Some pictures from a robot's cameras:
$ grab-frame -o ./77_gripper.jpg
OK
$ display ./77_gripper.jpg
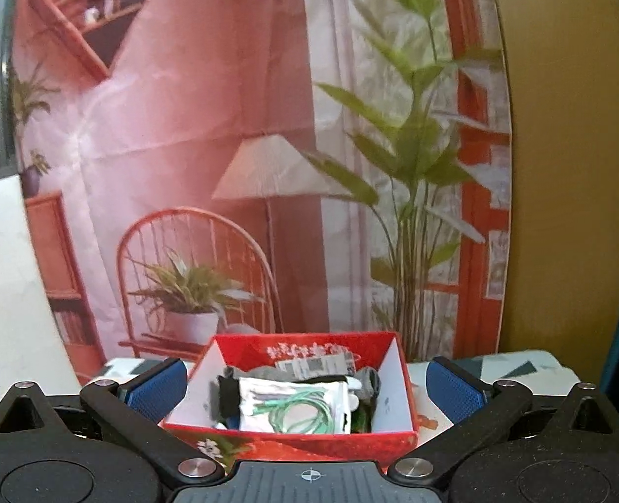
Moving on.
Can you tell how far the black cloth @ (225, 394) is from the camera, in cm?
47.8 centimetres
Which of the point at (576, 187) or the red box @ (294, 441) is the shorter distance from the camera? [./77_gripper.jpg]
the red box @ (294, 441)
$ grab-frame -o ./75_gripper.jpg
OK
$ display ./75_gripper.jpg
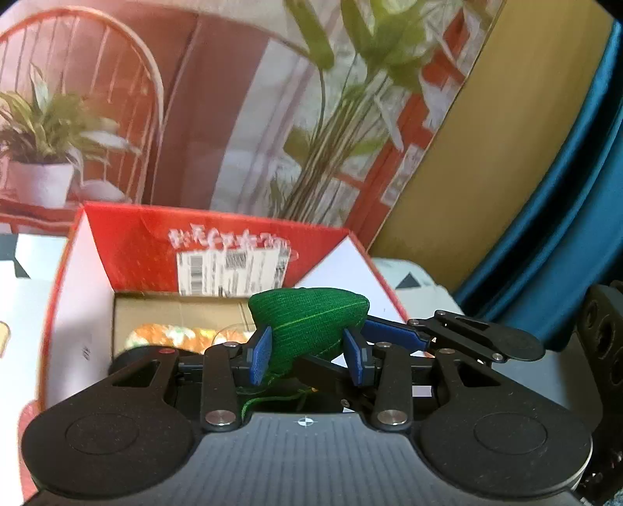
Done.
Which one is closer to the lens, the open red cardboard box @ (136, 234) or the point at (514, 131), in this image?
the open red cardboard box @ (136, 234)
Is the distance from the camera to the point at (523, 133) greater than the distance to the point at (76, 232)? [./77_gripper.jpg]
no
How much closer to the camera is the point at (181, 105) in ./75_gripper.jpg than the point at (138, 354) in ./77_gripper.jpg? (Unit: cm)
58.0 centimetres
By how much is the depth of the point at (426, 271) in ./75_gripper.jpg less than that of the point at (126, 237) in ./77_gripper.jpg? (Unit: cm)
14.0 centimetres
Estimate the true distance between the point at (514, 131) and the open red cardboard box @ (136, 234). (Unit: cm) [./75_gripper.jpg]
68.5 centimetres
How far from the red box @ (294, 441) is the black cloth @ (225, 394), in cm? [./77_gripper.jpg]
14.7 centimetres
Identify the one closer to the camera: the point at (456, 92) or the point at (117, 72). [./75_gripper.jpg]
the point at (117, 72)
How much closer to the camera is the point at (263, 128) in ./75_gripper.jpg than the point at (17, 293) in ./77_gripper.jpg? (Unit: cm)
56.7 centimetres
